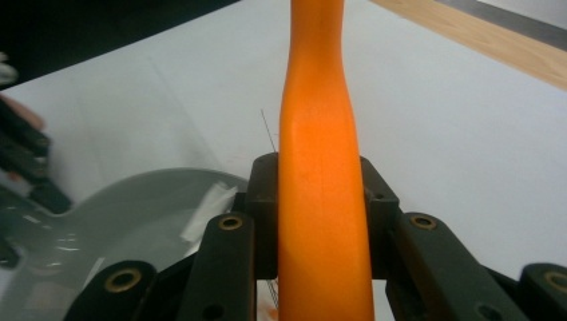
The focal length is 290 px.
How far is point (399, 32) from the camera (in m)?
0.349
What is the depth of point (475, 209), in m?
0.211
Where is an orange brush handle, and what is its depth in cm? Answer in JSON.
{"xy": [325, 284], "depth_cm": 6.6}
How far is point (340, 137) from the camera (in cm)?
8.2
